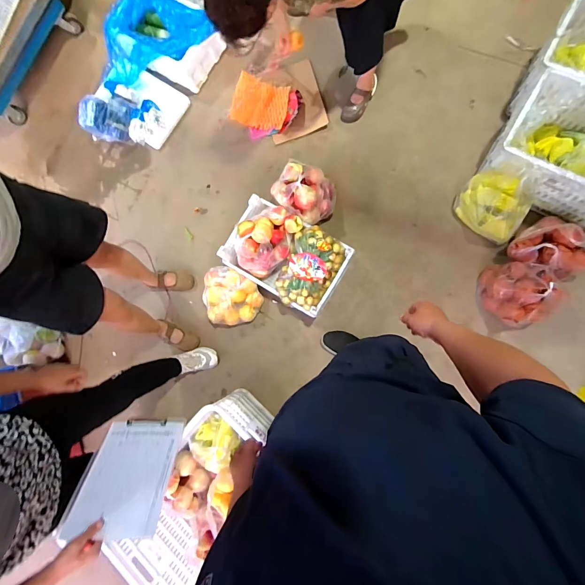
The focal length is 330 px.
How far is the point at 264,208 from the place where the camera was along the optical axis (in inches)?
55.07

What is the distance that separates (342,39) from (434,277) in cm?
109.0

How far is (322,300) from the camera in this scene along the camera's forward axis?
1.305m

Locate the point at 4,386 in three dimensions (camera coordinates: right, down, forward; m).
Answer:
(-0.670, 0.218, 0.770)

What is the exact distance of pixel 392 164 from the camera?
1.459m

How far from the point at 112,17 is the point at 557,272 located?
2.151 m

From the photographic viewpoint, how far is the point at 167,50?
1449mm

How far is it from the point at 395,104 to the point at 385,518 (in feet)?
5.275

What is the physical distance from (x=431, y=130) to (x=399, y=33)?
46.2 centimetres

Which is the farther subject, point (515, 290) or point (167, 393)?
point (167, 393)

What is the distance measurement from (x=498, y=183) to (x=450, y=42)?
735 mm

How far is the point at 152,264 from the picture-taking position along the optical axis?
1534 mm

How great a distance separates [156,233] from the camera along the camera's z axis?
1.553 metres

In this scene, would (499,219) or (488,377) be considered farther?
(499,219)

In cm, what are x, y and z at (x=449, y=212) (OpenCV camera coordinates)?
(65.1, -33.3, 137.3)

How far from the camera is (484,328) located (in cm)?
132.9

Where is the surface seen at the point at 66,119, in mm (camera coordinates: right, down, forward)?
(-1128, -862, 1652)

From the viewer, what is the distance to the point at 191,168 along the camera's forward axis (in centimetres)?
154.8

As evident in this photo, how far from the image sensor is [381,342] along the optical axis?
0.678m

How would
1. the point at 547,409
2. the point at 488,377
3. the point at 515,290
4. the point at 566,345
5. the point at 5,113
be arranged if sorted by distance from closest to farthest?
the point at 547,409
the point at 488,377
the point at 515,290
the point at 566,345
the point at 5,113

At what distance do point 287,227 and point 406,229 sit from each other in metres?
0.519

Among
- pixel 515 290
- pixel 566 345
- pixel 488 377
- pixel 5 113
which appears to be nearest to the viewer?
pixel 488 377

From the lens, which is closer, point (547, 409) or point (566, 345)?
point (547, 409)
